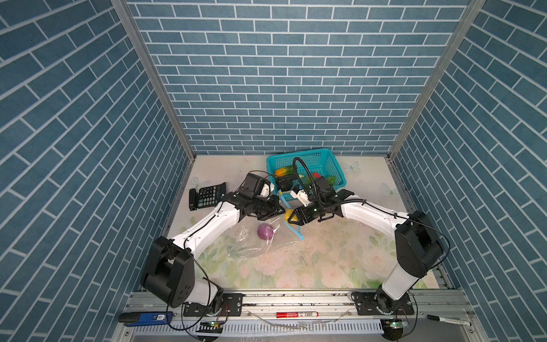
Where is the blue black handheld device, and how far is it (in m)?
(165, 318), 0.700 m
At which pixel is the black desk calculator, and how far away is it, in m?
(204, 193), 1.048 m
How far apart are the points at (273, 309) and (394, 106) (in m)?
1.04
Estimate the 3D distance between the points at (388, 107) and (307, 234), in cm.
72.9
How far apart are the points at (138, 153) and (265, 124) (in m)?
0.58
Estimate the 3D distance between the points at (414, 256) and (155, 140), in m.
1.02
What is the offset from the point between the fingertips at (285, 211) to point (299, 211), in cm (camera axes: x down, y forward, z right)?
-0.9, -5.2, 5.3
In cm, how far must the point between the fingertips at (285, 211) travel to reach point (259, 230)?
14.8
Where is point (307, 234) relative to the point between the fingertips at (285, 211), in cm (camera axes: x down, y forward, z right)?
11.9, 10.7, 9.9
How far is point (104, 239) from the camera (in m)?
0.65
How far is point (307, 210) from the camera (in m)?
0.78
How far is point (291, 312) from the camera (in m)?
0.73
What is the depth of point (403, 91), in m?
0.97
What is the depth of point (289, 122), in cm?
109.0
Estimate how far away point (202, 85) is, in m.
0.94
